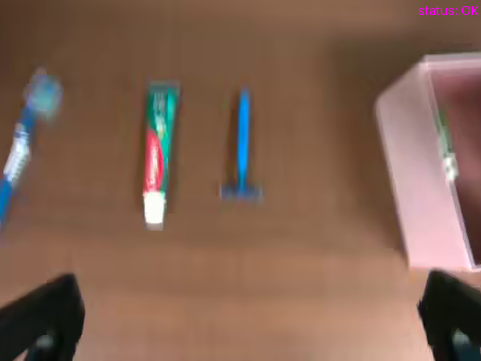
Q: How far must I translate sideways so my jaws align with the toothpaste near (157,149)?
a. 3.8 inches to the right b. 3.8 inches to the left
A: b
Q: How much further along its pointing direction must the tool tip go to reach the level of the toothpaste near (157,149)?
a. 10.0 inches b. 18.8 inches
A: a
